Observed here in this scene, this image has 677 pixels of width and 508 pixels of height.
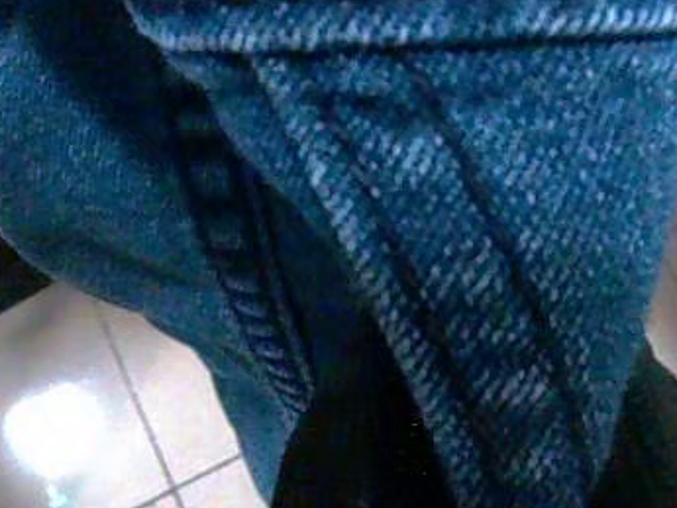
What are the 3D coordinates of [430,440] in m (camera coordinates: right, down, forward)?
(0.008, 0.015, 0.067)

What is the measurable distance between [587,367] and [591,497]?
1.2cm

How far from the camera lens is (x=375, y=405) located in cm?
6.7

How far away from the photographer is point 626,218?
0.057 meters

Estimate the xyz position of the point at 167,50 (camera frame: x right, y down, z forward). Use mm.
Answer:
(-13, -16, 61)

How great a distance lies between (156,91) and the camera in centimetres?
10.4

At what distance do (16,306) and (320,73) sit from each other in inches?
28.49

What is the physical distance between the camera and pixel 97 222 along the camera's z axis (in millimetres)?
117

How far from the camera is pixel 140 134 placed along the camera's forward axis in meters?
0.107

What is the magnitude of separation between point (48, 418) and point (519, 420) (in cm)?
70.1

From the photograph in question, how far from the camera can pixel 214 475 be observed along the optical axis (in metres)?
0.719

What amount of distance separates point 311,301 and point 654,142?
0.195 ft

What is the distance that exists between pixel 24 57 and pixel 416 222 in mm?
74

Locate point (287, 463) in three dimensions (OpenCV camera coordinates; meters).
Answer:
(-0.004, 0.018, 0.069)

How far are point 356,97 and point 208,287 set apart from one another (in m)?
0.062

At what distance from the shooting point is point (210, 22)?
0.191ft

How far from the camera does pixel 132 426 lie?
713 mm

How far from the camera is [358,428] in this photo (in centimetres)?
6.6
